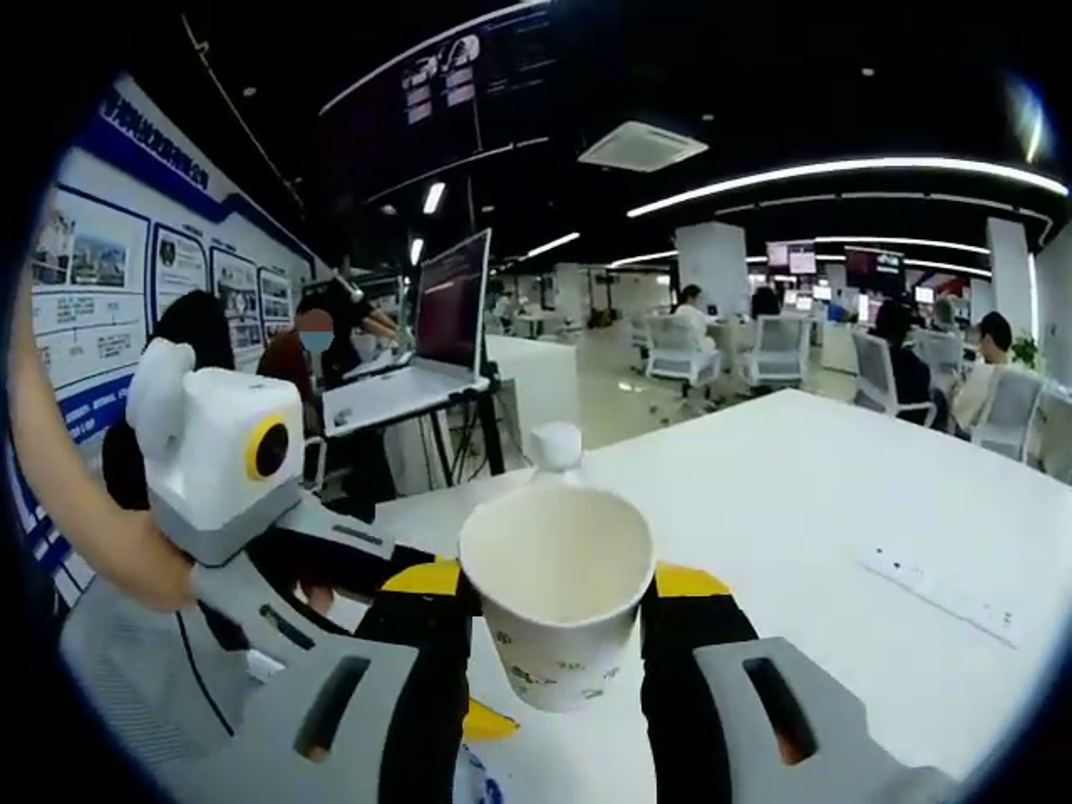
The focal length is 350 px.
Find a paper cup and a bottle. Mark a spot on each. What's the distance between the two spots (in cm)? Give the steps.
Paper cup: at (556, 556), depth ≈ 9.2 cm
Bottle: at (556, 439), depth ≈ 22.8 cm
Difference across the image ≈ 2.1 cm
Depth difference = 22.8 − 9.2 = 13.6 cm
Distance = √(difference across the image² + depth difference²) = √(2.1² + 13.6²) = 13.8 cm
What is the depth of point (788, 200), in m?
3.621
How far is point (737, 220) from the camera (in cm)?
479.8
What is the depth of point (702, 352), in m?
2.585
